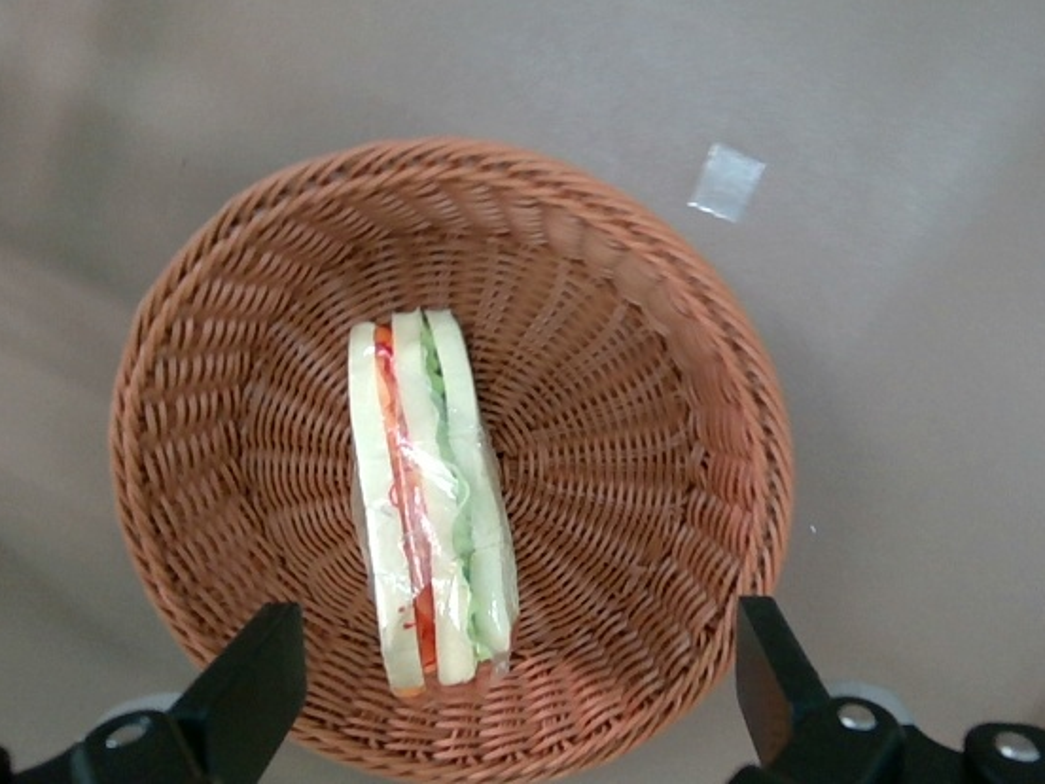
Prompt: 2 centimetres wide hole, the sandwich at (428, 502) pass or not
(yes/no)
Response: No

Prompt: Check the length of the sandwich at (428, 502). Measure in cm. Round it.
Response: 15 centimetres

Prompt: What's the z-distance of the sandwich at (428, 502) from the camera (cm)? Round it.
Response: 28 centimetres

